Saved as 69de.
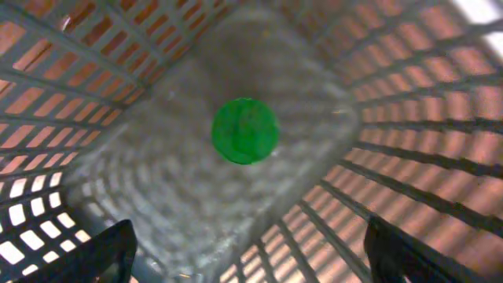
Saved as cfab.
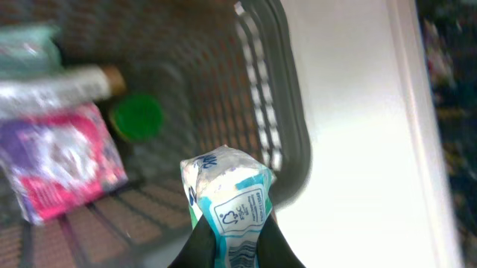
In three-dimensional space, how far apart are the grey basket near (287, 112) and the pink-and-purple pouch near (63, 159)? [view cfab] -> 309 millimetres.
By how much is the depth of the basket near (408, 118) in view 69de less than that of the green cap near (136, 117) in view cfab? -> 110 millimetres.
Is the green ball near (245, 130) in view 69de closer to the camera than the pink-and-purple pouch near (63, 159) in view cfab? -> Yes.
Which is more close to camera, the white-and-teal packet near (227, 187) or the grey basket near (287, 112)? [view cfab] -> The white-and-teal packet.
